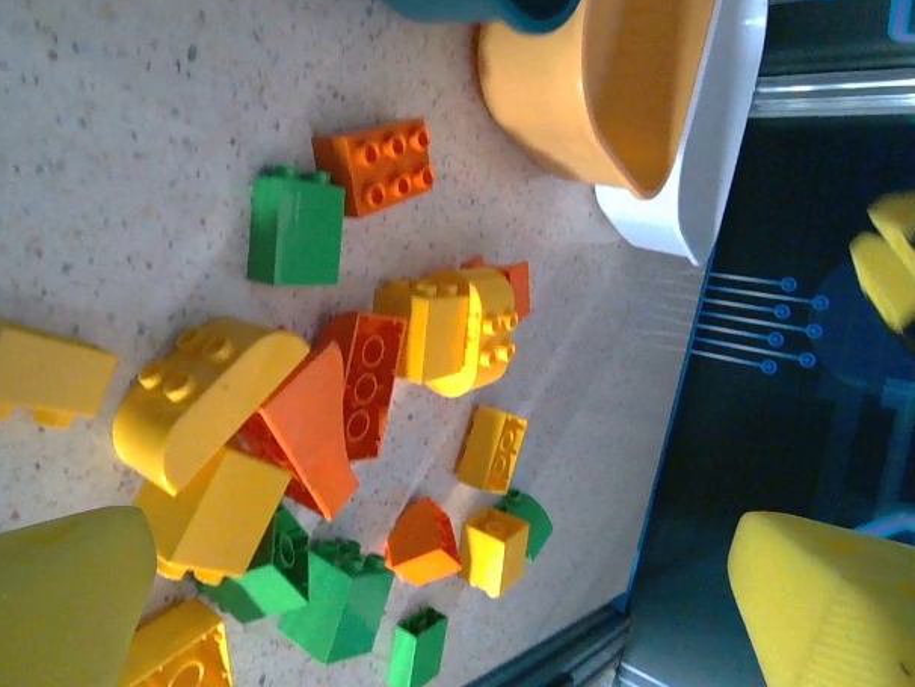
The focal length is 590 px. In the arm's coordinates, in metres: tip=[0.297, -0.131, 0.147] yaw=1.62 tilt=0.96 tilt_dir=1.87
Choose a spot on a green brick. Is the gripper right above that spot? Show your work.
Green brick: at (296, 210)
Where the gripper would land: (90, 378)
Offset right in the picture ≈ 0.076 m
Offset up in the picture ≈ 0.041 m
Picture right, in the arm's axes = (cos(yaw), sin(yaw)) = (cos(1.62), sin(1.62)) = (-0.049, 0.999)
Picture up, in the arm's axes = (-sin(yaw), cos(yaw)) = (-0.999, -0.049)
Move = offset right * picture right + offset up * picture up = 0.076 * (-0.049, 0.999) + 0.041 * (-0.999, -0.049) = (-0.045, 0.074) m
New position = tip + move = (0.297, -0.131) + (-0.045, 0.074) = (0.252, -0.057) m
Distance to move = sqrt((-0.045)^2 + 0.074^2) = 0.087 m
Lined up (within 0.02 m)? 0.087 >= 0.02, so no
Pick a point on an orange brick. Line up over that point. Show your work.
Orange brick: at (379, 165)
Where the gripper would land: (90, 378)
Offset right in the picture ≈ 0.115 m
Offset up in the picture ≈ 0.056 m
Picture right, in the arm's axes = (cos(yaw), sin(yaw)) = (cos(1.62), sin(1.62)) = (-0.049, 0.999)
Picture up, in the arm's axes = (-sin(yaw), cos(yaw)) = (-0.999, -0.049)
Move = offset right * picture right + offset up * picture up = 0.115 * (-0.049, 0.999) + 0.056 * (-0.999, -0.049) = (-0.062, 0.112) m
New position = tip + move = (0.297, -0.131) + (-0.062, 0.112) = (0.235, -0.019) m
Distance to move = sqrt((-0.062)^2 + 0.112^2) = 0.128 m
Already lined up (within 0.02 m)? 0.128 >= 0.02, so no
